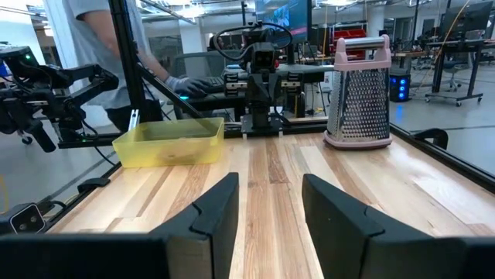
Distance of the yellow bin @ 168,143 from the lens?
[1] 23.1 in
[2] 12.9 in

1

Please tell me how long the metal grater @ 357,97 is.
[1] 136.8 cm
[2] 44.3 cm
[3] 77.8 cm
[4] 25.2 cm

4

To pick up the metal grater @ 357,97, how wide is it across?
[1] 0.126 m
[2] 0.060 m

1

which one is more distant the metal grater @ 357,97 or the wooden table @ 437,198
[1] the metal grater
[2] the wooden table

1

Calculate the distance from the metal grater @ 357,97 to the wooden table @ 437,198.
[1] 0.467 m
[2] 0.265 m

2

